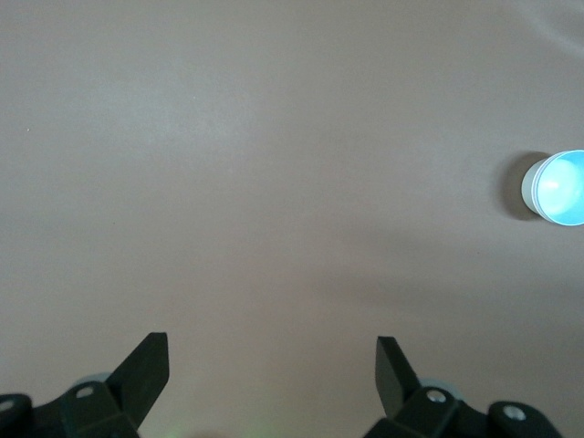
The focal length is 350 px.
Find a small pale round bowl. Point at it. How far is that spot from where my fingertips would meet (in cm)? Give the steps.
Where the fingertips would meet: at (272, 356), depth ≈ 16.4 cm
Small pale round bowl: at (552, 187), depth ≈ 59.6 cm
Ahead = object depth − fingertip depth = 59.6 − 16.4 = 43.2 cm
Right of the fingertips ≈ 44.9 cm
Down from the fingertips ≈ -12.3 cm
Distance = √(ahead² + right² + down²) = √(43.2² + 44.9² + (-12.3)²) = 63.5 cm
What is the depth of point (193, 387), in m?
0.663
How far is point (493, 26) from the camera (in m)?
0.579
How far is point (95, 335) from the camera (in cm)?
64.7
